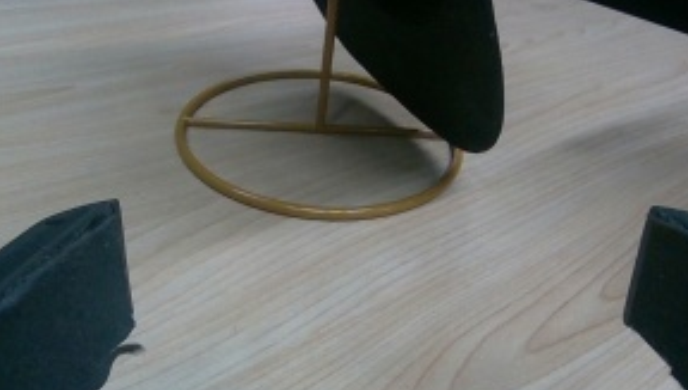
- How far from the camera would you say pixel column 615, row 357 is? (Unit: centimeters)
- 18.8 centimeters
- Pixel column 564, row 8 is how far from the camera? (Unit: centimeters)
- 58.6 centimeters
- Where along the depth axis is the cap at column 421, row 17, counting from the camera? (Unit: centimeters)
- 21.4 centimeters
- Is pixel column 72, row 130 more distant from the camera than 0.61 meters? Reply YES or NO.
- NO
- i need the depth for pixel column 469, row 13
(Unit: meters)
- 0.190 meters
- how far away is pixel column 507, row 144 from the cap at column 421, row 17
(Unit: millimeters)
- 124 millimeters
